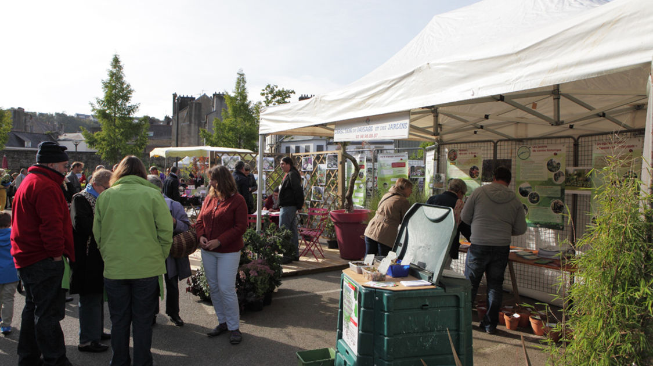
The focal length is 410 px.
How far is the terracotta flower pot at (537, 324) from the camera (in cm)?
425.4
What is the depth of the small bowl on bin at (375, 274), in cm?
271.3
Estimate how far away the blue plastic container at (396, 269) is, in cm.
281.1
